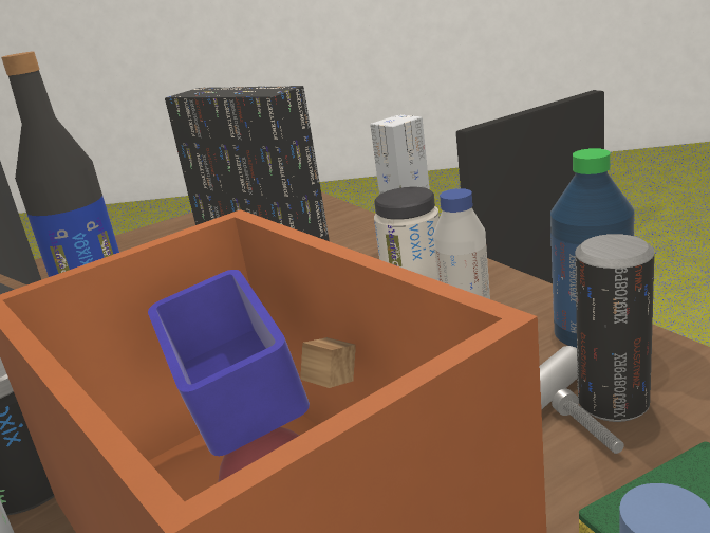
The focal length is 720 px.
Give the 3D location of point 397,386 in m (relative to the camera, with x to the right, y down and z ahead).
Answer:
(0.019, 0.053, 0.317)

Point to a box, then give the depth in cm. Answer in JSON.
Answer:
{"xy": [248, 154], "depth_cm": 76.7}

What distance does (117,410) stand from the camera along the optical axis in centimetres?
54.5

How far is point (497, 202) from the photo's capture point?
2.136m

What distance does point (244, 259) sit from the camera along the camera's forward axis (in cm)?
58.1

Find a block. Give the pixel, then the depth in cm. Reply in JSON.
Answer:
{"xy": [328, 362], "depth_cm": 45.5}

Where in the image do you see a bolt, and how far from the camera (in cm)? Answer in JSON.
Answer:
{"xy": [573, 408], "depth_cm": 53.8}

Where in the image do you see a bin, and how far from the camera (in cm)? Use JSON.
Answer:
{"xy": [219, 341], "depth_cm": 55.1}

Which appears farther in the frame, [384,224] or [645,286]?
[384,224]

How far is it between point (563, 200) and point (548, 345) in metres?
0.134

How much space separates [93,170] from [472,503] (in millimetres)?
549

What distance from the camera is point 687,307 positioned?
6.922 feet

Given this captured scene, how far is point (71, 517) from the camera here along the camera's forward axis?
0.500m

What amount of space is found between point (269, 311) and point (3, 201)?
0.245 meters

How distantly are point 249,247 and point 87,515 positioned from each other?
8.94 inches

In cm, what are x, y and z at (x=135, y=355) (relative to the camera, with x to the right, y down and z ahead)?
(-16.5, 6.7, 54.3)

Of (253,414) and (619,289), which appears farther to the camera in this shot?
(619,289)

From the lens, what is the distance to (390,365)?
46.0cm

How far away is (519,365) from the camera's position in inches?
14.03

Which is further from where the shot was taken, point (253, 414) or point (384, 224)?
point (384, 224)

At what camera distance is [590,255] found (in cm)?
49.6
